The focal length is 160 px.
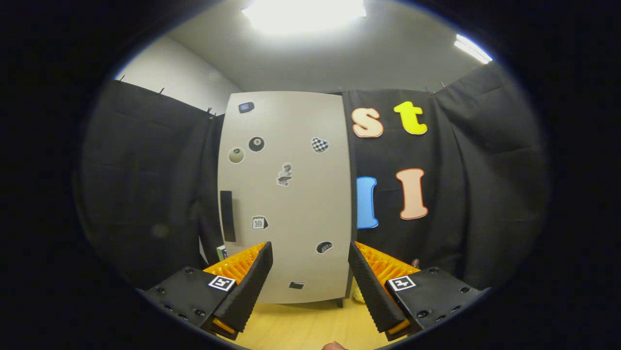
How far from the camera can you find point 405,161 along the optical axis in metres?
0.689

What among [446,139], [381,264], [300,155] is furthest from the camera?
[446,139]

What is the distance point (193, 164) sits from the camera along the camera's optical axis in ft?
2.672

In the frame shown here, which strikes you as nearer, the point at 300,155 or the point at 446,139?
the point at 300,155

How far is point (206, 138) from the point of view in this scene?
89.7cm

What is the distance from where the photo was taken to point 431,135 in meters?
0.625

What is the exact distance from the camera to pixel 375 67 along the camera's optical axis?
4.690 ft

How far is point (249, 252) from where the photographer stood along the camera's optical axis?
117 millimetres

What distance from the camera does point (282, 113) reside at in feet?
1.328

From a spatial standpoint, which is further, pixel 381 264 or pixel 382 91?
pixel 382 91

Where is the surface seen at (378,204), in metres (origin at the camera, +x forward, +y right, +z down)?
(0.727, 0.312, 0.131)

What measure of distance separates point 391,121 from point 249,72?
2157 millimetres

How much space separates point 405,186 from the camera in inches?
27.22

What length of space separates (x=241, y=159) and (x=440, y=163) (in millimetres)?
862

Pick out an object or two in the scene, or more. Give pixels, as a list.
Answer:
- dark vertical handle (227, 216)
- shoe cabinet (286, 194)

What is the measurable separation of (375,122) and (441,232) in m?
0.758

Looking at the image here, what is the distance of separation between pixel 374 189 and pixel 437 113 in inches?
24.52

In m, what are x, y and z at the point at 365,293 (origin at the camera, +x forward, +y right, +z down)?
(0.080, 0.035, 0.090)
